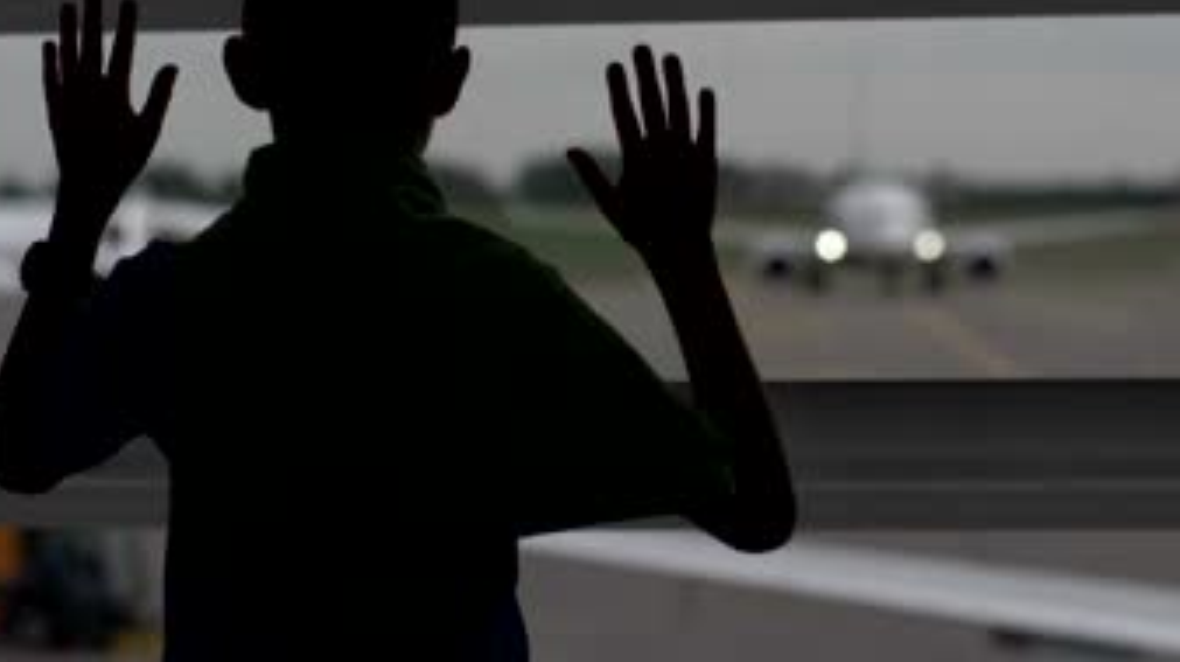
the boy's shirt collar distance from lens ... 9.2 feet
